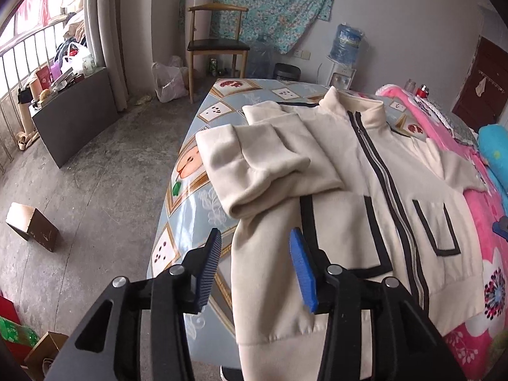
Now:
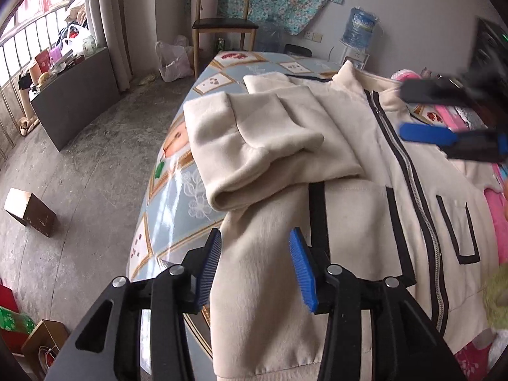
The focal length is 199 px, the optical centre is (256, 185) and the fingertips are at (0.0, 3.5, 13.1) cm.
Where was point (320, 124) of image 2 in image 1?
[307, 148]
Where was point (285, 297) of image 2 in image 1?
[288, 280]
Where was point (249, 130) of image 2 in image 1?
[252, 156]
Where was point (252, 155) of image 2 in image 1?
[256, 176]
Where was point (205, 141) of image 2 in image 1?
[218, 166]
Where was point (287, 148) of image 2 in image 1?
[283, 170]
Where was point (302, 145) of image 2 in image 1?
[293, 168]
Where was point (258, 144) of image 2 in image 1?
[261, 168]
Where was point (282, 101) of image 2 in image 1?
[276, 130]
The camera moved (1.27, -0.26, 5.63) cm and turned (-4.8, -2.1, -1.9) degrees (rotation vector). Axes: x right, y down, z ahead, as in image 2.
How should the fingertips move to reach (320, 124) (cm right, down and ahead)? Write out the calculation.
Same point in image 1: (307, 148)
Lens distortion: small
Corrected for the turn = (307, 148) rotated by (4.8, 2.1, 1.9) degrees = (317, 132)
Shift in y = 132 − 124 = 8 px, too small to triangulate
Depth ≈ 22.9 cm
Right of the camera ≈ 7.8 cm
Down from the camera ≈ -7.4 cm
From the fingertips = (right, down, depth) − fingertips = (7.8, -7.4, 22.9) − (0.0, 3.5, 13.1) = (7.8, -10.9, 9.8) cm
Is that point where the fingertips would close? no
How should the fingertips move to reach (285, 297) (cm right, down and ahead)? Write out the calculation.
Same point in image 1: (288, 280)
Lens distortion: large, but it mostly cancels out here
Corrected for the turn = (288, 280) rotated by (4.8, 2.1, 1.9) degrees = (291, 262)
Shift in y = 262 − 297 = -35 px
Pixels from centre = 262 − 185 = 77 px
Depth = (focal length × move down − pixels from centre × move ahead) ÷ shift = (199 × (-0.26) − 77 × 5.63) ÷ (-35) = (-51.74 − 433.51) ÷ (-35) = -485.25 ÷ (-35) = 13.9 cm
Right of the camera ≈ 2.3 cm
Down from the camera ≈ 8.9 cm
From the fingertips = (right, down, depth) − fingertips = (2.3, 8.9, 13.9) − (0.0, 3.5, 13.1) = (2.3, 5.4, 0.8) cm
Is that point where the fingertips would close? no
